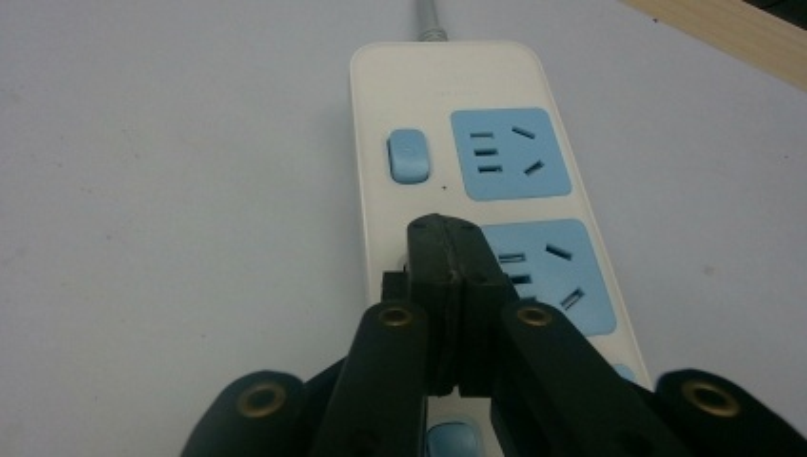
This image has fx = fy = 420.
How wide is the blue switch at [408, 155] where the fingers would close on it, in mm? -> 12mm
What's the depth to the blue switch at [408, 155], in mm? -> 125mm
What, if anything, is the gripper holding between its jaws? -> Nothing visible
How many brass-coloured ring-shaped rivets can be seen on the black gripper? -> There are four brass-coloured rivets on the gripper.
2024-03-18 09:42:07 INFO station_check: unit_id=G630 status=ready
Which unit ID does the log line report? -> G630
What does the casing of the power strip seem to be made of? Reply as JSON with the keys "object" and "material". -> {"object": "power strip casing", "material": "plastic"}
